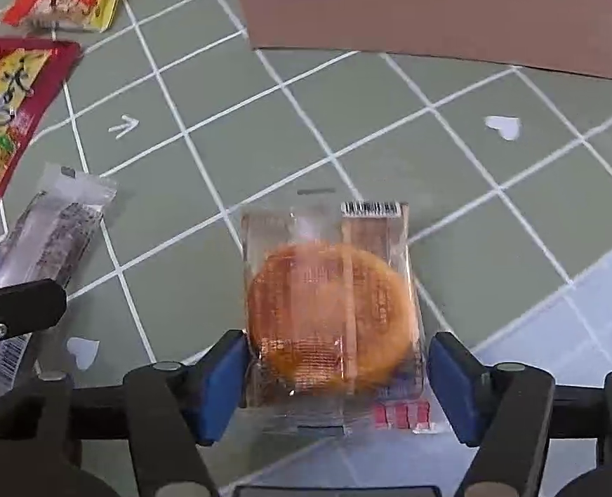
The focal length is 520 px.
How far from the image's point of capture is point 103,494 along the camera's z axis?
0.186 feet

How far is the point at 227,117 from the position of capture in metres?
0.231

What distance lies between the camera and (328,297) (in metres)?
0.133

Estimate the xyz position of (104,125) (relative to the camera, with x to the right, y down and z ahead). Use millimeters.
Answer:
(-100, -59, 240)

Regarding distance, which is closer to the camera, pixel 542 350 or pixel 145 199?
pixel 542 350

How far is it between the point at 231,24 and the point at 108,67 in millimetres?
71

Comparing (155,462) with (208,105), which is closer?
(155,462)

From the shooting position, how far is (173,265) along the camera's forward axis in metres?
0.204

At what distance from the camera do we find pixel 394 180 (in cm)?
20.7

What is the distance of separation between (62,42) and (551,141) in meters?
0.266

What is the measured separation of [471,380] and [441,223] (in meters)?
0.108

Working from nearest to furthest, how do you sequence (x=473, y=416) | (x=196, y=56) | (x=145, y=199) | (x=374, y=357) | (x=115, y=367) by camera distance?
(x=473, y=416), (x=374, y=357), (x=115, y=367), (x=145, y=199), (x=196, y=56)

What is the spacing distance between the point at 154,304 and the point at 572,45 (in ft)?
0.700

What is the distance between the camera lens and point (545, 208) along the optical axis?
19.4cm

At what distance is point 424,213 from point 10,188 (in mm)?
198

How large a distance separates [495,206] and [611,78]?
102 millimetres

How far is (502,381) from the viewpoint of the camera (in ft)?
0.308

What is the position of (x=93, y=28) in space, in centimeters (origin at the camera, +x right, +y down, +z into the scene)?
(-12.8, -12.8, 27.3)

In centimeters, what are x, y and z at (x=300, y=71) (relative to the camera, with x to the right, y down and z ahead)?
(-0.3, -8.3, 23.7)

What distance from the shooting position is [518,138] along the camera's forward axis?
20.8 centimetres

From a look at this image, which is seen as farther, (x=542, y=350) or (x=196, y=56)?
(x=196, y=56)

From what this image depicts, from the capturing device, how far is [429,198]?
0.662 feet

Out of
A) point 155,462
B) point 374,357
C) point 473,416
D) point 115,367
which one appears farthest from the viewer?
point 115,367
